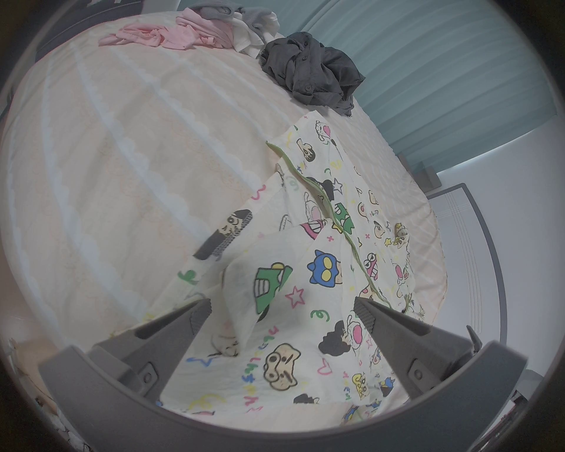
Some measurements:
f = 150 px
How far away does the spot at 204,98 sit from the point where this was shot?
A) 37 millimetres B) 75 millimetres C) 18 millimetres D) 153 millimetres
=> D
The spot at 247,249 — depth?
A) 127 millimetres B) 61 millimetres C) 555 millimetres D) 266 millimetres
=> A
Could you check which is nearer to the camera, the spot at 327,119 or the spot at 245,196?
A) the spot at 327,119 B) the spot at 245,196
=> B
